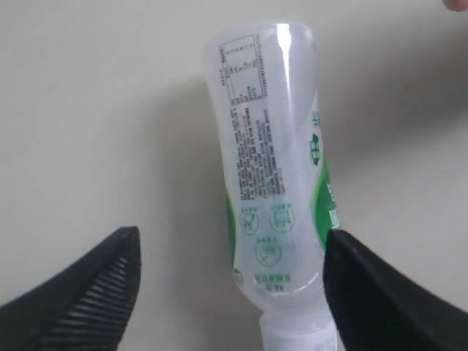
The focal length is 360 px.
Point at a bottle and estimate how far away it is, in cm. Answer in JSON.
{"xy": [259, 63], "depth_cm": 17.7}
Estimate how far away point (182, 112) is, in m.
0.261
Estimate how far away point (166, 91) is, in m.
0.264
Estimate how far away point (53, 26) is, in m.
0.277
